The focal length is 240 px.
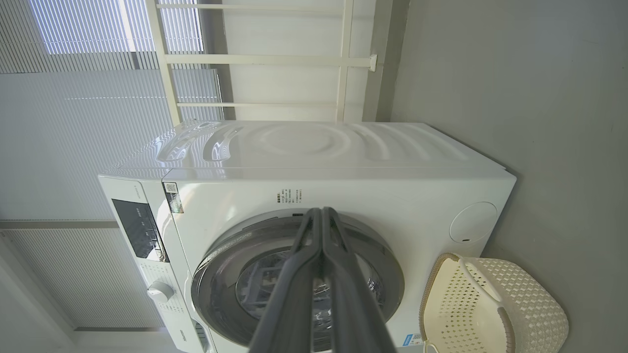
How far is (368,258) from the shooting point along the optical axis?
0.459 metres

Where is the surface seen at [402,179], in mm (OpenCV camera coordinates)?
(160, 6, 436)

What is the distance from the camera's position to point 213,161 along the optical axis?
486mm

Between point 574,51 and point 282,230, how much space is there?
22.03 inches

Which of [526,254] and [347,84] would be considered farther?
[347,84]

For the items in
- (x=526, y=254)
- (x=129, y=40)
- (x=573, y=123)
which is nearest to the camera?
(x=573, y=123)

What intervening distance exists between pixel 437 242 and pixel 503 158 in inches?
9.16

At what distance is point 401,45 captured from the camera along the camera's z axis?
3.378 ft

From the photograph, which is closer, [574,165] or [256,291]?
[574,165]

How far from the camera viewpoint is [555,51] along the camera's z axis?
39.7cm

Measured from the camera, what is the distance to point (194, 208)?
1.450 feet

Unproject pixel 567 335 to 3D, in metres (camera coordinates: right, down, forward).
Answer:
(0.393, 0.246, 0.352)

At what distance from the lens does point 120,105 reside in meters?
1.243

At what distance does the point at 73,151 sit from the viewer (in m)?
1.334

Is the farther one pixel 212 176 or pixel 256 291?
pixel 256 291

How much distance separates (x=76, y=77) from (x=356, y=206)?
5.126ft

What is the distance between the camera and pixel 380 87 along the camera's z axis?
1086 mm

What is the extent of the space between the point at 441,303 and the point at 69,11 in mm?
1820

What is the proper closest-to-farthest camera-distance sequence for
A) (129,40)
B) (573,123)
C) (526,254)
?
(573,123), (526,254), (129,40)

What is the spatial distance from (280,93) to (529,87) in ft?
2.895

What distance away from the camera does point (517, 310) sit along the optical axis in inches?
13.88

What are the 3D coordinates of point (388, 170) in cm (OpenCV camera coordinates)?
(14.1, -1.1, 45.5)

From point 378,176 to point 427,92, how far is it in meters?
0.578
